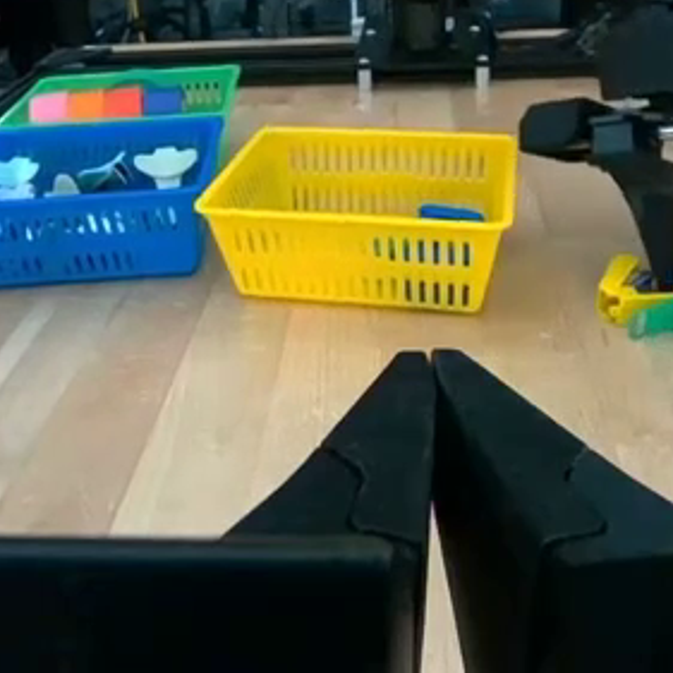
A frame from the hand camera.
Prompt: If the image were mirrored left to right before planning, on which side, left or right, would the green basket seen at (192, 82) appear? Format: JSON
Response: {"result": "right"}

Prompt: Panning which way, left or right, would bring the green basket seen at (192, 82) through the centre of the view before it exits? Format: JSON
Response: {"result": "left"}

